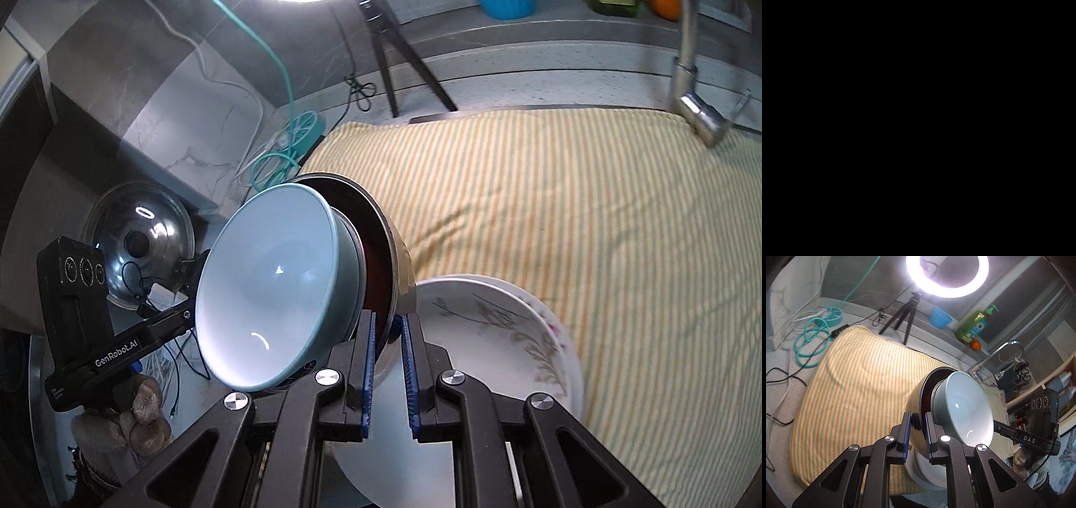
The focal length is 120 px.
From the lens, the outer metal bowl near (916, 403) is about 11.9 centimetres away.
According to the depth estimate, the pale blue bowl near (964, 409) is 15.0 centimetres from the camera.
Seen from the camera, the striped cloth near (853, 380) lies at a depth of 23.5 centimetres.
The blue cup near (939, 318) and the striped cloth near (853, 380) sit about 42.5 centimetres from each other.
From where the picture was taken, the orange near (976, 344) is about 60.2 centimetres away.
